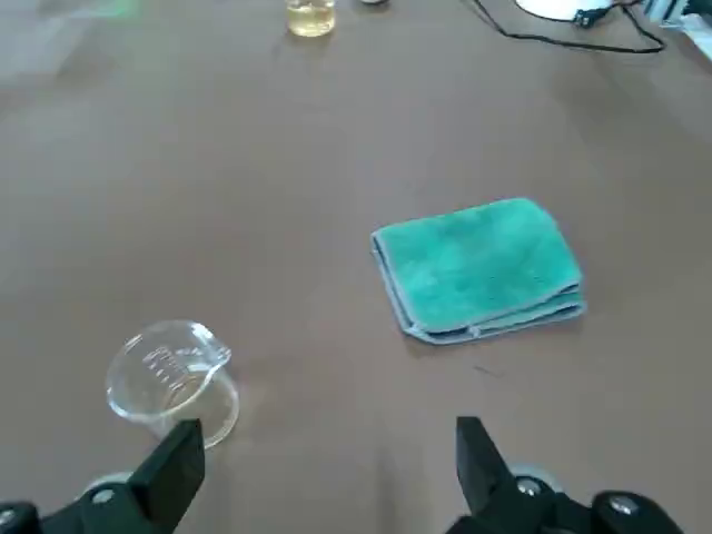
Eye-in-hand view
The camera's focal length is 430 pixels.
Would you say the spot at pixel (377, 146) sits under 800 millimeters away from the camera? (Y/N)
Y
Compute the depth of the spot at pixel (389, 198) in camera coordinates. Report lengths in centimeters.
About 41.8 centimeters
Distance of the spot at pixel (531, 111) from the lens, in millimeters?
About 501 millimeters
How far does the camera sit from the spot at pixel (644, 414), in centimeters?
About 28.7 centimeters
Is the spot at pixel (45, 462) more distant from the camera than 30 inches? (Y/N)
N
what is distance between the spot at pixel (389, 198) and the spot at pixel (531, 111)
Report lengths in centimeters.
About 22.3 centimeters
